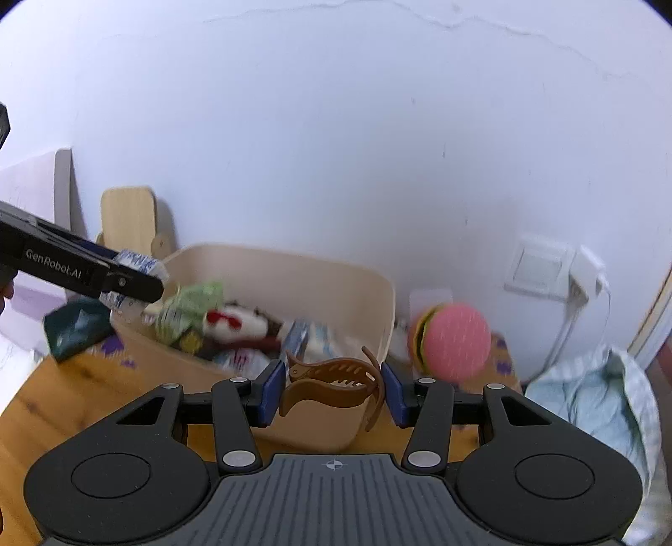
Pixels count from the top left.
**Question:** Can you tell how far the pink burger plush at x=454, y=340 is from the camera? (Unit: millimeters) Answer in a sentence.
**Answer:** From where the picture was taken, the pink burger plush at x=454, y=340 is about 319 mm away.

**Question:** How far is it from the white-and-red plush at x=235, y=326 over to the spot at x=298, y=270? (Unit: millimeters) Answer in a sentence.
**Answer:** The segment joining the white-and-red plush at x=235, y=326 and the spot at x=298, y=270 has a length of 127 mm.

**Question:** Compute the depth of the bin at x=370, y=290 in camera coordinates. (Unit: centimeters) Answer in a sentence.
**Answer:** The camera is separated from the bin at x=370, y=290 by 38.7 cm.

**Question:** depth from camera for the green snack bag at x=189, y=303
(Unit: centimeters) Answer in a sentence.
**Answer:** Looking through the camera, the green snack bag at x=189, y=303 is about 32.1 cm away.

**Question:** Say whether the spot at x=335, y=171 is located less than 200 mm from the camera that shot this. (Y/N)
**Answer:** N

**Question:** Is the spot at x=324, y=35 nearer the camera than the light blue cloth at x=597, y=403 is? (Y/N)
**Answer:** Y

